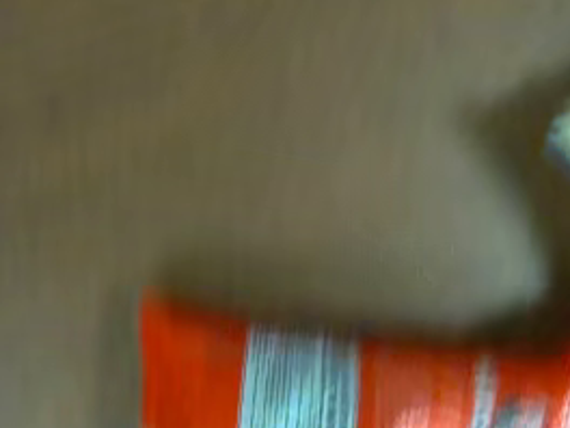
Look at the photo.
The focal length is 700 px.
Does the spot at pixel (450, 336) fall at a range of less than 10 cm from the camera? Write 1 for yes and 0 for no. 0
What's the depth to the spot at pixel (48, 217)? The depth is 20.2 cm.
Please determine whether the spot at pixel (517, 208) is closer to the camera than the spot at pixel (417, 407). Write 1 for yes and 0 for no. 0
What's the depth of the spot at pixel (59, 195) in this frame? It's roughly 20.2 cm from the lens.
